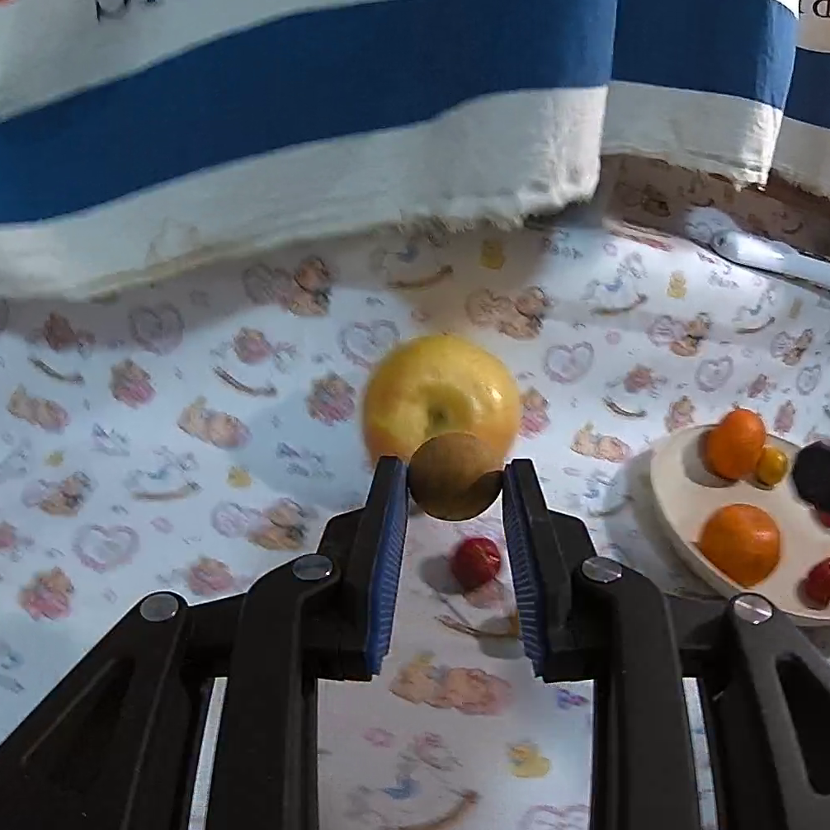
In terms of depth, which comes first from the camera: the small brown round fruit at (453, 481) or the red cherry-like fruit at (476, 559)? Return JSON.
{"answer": "small brown round fruit"}
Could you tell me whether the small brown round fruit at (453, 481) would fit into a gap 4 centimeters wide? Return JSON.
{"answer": true}
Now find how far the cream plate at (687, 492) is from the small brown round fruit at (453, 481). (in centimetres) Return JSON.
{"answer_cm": 25.5}
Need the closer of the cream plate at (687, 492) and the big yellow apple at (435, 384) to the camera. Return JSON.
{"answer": "big yellow apple"}
